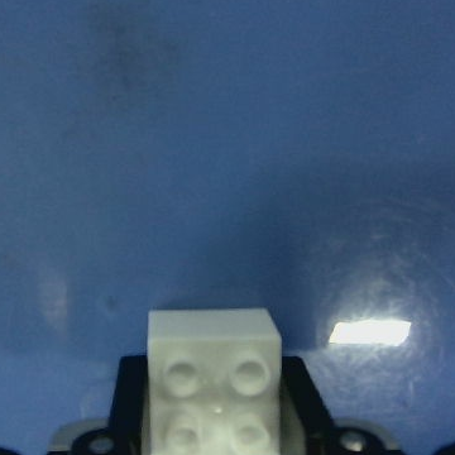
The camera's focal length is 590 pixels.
To center the gripper's aim on the blue tray at pixel (144, 61), which vertical direction in the camera picture?

Up

In gripper-forward terms, how far away is the blue tray at pixel (144, 61) from the tips in centimeters?

1.6cm

How far left or right of the fingertips is the blue tray at pixel (144, 61) in centimeters?

2.0cm to the left

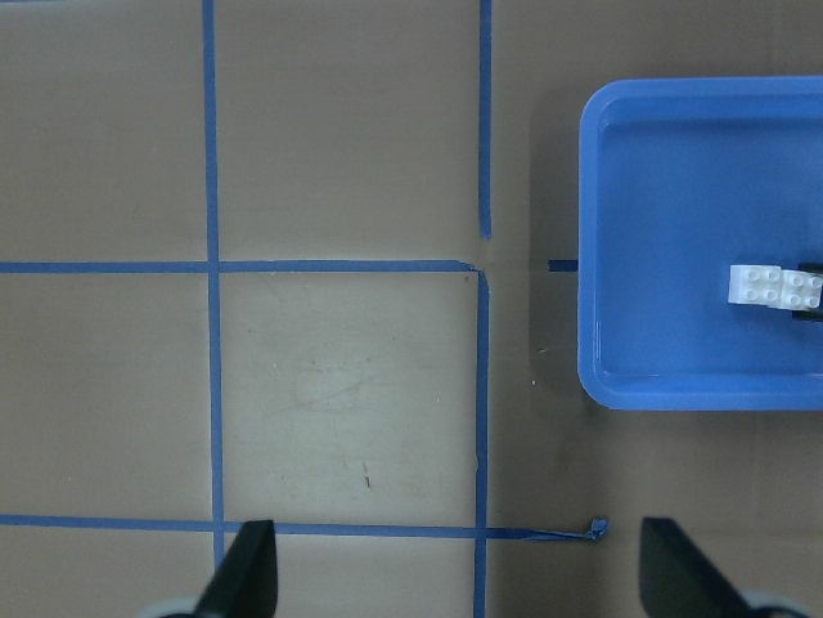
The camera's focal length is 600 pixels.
To center the gripper's aim on the blocks, which vertical direction in the camera picture?

Up

In gripper-forward terms, how far away is the blocks from the tips in centimeters?

33.7cm

How far left or right of the fingertips is the blocks in centimeters?

27.8cm to the right

